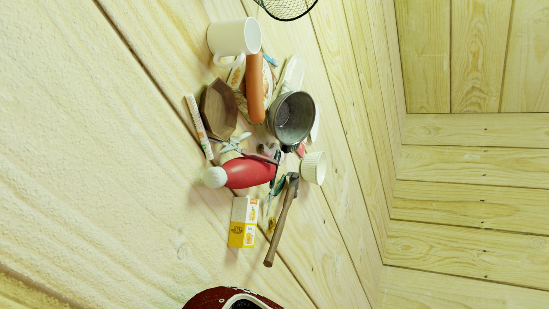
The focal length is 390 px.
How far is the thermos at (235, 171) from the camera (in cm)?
88.4
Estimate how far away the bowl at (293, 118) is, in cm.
102.6
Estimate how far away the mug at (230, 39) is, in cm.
82.0
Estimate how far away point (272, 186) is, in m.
1.07
